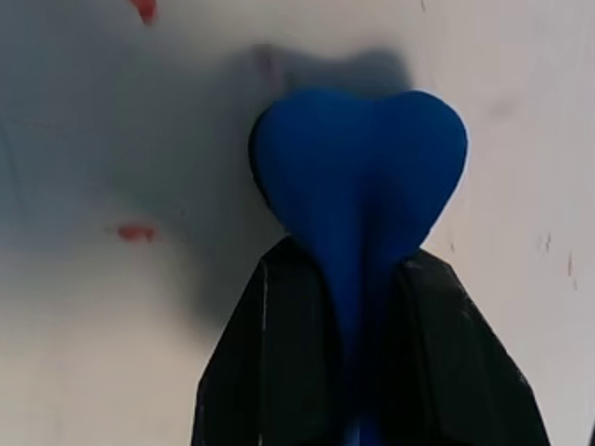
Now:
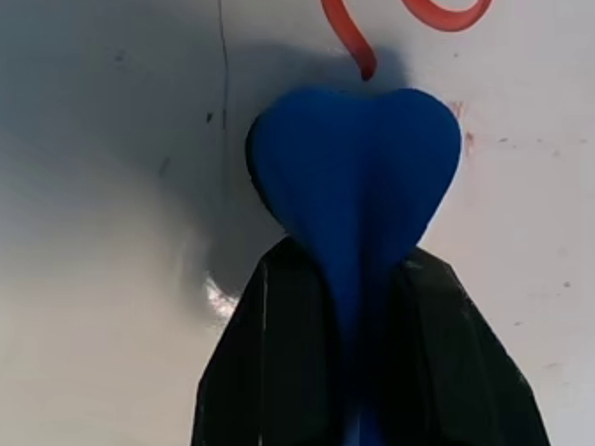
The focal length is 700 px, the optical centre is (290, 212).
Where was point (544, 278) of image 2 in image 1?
hidden
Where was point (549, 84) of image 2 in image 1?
[374, 9]
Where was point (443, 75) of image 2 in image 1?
[242, 11]
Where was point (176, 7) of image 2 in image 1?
out of view
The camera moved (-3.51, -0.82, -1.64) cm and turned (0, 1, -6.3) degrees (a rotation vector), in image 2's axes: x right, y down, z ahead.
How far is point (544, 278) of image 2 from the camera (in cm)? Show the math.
Match in image 1: hidden, so can't triangulate
Depth ~ 15.9 cm
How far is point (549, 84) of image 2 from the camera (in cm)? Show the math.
Match in image 1: (374, 9)
Lens distortion: small
With the camera's turn undone = (374, 9) rotated by (0, -1, 6.3) degrees = (383, 19)
Parallax in x = 383 - 549 = -166 px
Pixels from centre = 383 - 290 = 93 px
Depth = (focal length * move right - pixels from centre * move ahead) / parallax = (700 * (-3.51) - 93 * (-1.64)) / (-166) = (-2457 - (-152.52)) / (-166) = -2304.48 / (-166) = 13.9 cm
